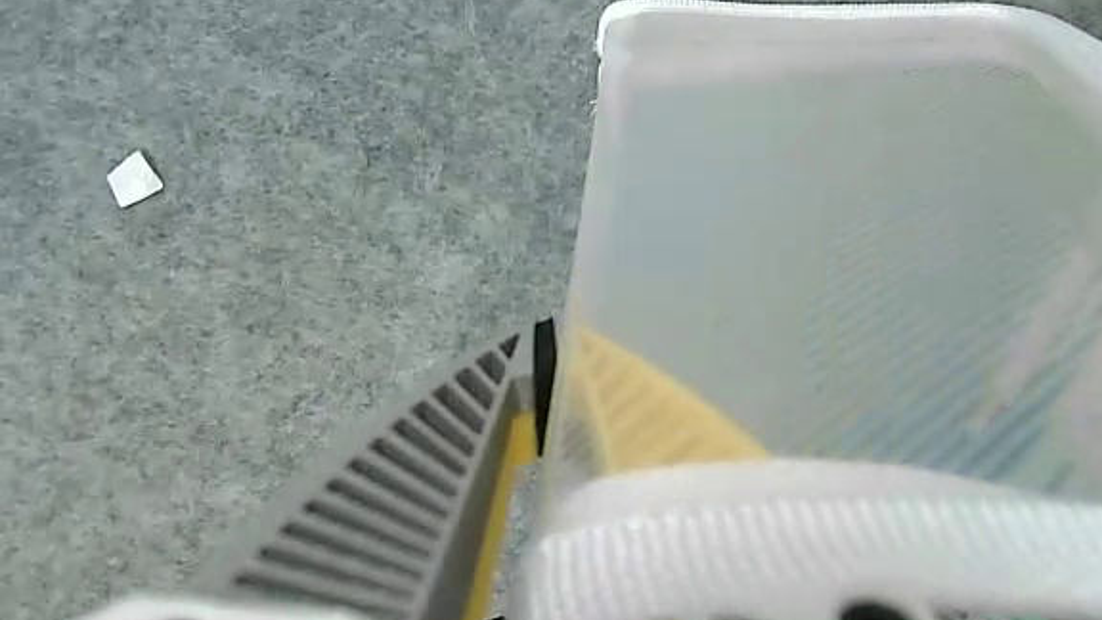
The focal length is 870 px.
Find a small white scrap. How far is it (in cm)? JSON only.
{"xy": [134, 180], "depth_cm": 25.5}
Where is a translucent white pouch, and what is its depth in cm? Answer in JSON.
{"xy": [861, 242], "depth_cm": 19.4}
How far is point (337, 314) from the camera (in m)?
0.262
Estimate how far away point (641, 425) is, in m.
0.088
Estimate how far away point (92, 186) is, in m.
0.255
